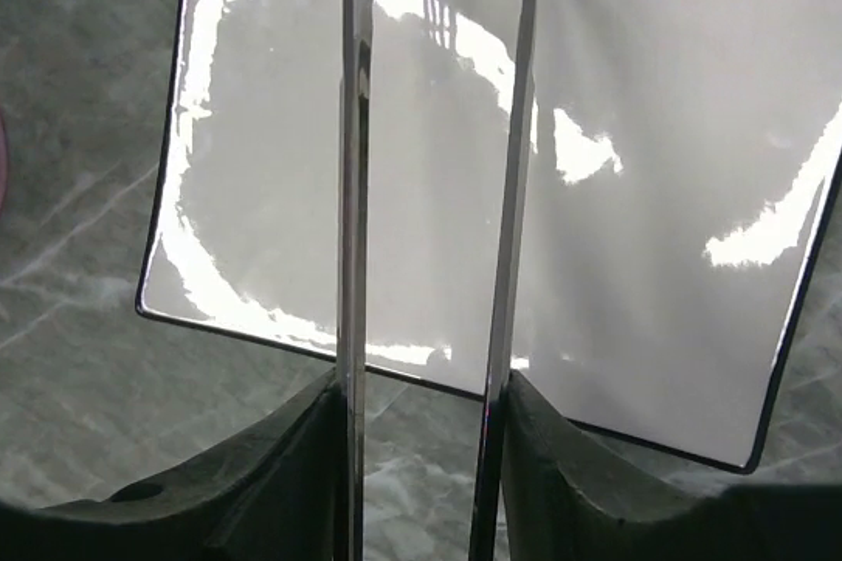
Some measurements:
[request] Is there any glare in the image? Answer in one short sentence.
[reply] Yes, bright glare patches show up on the glossy surface.
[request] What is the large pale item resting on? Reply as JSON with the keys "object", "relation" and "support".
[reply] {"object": "large pale item with a dark rim", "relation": "on", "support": "grey-green marbled surface"}
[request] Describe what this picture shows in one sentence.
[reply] Two gripper fingers reach over a shiny, pale, dark-rimmed square item lying on a grey-green marbled surface.
[request] The bare white square plate at (666, 140) sideways from the fingers: how far? Reply in plain English.
[reply] Approximately 72 mm to the right.
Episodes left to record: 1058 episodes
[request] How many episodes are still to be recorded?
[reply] 1058 episodes
